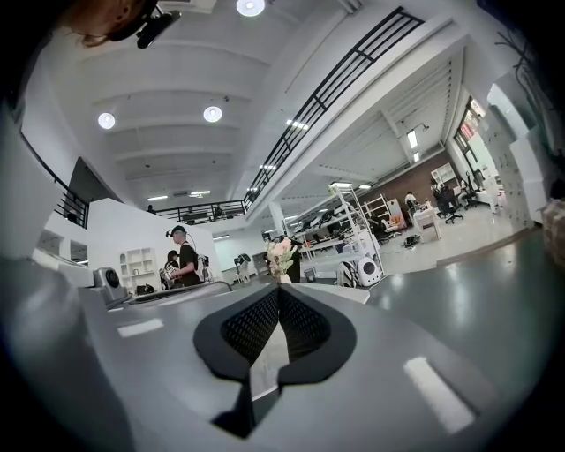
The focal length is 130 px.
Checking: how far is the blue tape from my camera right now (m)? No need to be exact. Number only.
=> no blue tape in view
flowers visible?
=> yes
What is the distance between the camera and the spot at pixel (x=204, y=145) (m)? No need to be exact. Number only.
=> 4.9
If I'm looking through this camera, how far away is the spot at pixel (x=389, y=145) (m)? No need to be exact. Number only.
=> 2.9
